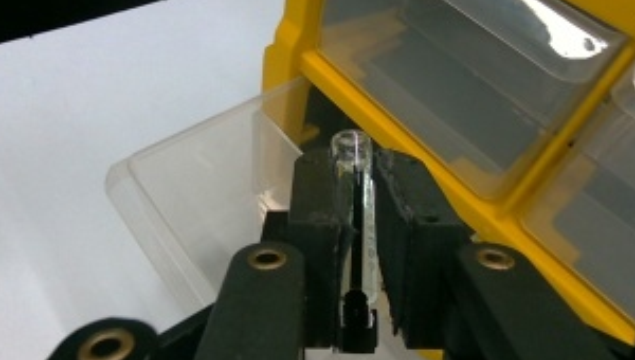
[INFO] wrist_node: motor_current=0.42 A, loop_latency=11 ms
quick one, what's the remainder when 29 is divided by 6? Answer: It's 5
From this vantage point, how far off is the drawer at [208, 193]? Answer: 25.1cm.
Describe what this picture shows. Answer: A black gripper holds a small clear object between its jaws, in front of a yellow-framed organizer with clear plastic drawers, one of them pulled out.
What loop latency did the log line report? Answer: The loop latency was 11 ms.
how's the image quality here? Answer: Slightly soft and grainy
